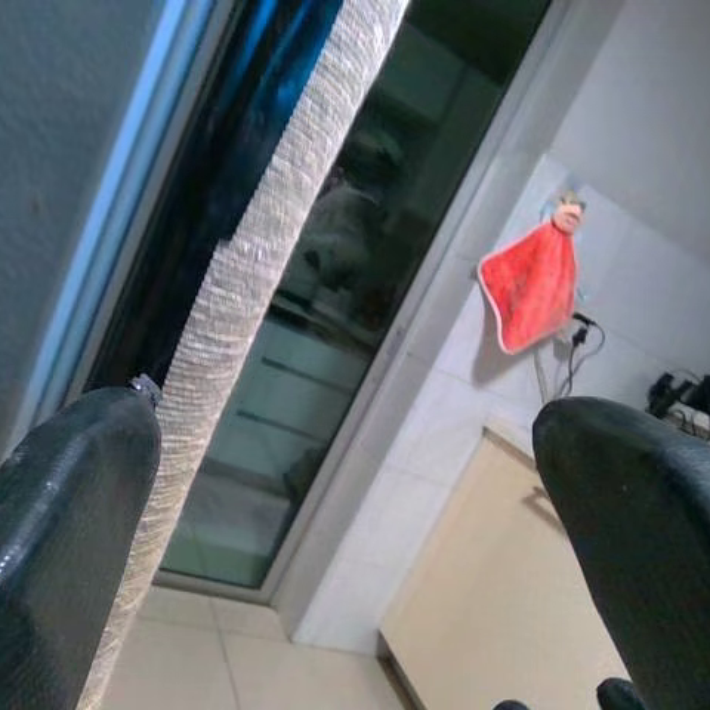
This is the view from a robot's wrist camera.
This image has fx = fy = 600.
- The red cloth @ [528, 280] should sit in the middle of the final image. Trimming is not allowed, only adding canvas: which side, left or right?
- right
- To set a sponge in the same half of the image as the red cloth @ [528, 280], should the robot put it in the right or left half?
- right
